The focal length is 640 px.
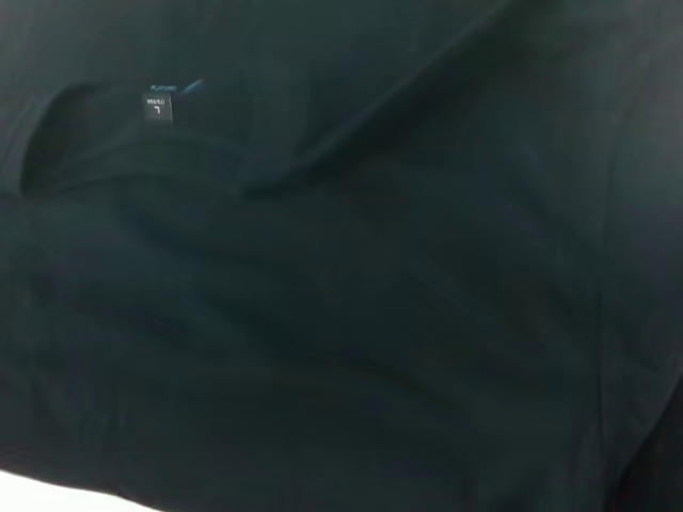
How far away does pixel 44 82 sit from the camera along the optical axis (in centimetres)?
42.1

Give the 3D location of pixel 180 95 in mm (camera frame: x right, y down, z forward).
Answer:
(-93, -90, 360)

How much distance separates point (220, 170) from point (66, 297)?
0.10 metres

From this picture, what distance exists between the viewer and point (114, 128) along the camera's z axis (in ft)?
1.23

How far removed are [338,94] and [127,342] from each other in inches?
6.11

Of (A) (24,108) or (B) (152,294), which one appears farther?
(A) (24,108)

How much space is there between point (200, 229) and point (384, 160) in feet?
0.32

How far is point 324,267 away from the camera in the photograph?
0.934ft

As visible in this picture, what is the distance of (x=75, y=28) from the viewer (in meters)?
0.43

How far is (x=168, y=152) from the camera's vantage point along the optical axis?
34.7 cm

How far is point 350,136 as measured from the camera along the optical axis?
30.1 centimetres

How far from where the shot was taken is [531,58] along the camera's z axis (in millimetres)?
288

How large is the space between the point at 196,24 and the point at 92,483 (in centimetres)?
25.4

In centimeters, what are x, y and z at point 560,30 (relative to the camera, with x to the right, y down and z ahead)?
(9.2, -9.8, 28.2)

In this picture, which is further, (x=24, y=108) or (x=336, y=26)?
(x=24, y=108)

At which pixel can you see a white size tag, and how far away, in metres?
(156, 107), 0.365 metres

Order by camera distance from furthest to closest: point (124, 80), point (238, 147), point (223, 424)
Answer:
1. point (124, 80)
2. point (238, 147)
3. point (223, 424)

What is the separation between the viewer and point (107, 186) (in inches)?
14.12
